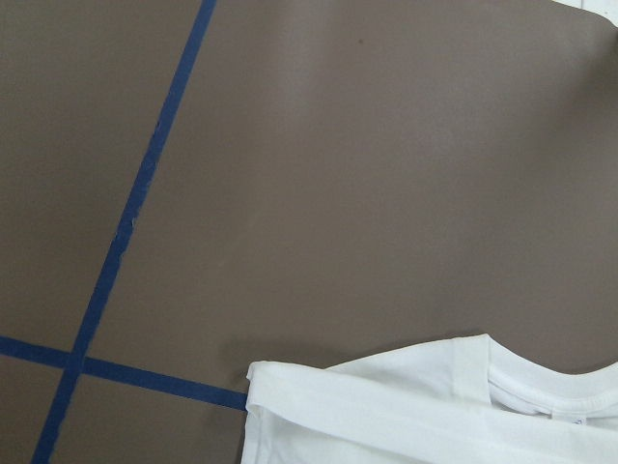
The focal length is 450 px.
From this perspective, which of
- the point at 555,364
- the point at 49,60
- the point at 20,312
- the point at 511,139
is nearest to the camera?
the point at 20,312

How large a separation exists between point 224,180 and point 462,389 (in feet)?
0.717

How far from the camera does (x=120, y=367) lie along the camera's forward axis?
0.890ft

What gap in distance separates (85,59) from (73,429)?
239mm

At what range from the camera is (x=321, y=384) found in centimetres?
28.3

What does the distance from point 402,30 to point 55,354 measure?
1.136 ft

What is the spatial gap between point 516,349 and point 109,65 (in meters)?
0.350

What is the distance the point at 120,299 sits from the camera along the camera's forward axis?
28.0cm

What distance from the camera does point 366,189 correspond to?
331 mm

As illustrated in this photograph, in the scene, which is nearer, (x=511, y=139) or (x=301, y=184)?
(x=301, y=184)

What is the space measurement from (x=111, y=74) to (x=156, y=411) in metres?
0.224

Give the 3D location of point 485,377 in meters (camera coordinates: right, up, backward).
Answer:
(0.123, -0.100, -0.315)

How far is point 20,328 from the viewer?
26.4 centimetres

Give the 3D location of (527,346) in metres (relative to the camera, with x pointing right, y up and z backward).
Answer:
(0.158, -0.081, -0.326)

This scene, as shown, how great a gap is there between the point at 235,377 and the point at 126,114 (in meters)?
0.190

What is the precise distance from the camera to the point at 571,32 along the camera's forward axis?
0.411 metres

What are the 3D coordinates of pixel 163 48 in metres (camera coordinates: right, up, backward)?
(-0.105, 0.133, -0.322)

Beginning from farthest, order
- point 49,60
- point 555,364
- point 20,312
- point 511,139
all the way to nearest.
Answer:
1. point 511,139
2. point 555,364
3. point 49,60
4. point 20,312

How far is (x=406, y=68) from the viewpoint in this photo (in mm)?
363

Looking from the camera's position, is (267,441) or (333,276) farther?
(333,276)

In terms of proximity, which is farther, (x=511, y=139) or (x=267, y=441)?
(x=511, y=139)

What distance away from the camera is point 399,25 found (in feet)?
1.219

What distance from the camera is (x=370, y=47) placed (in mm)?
360
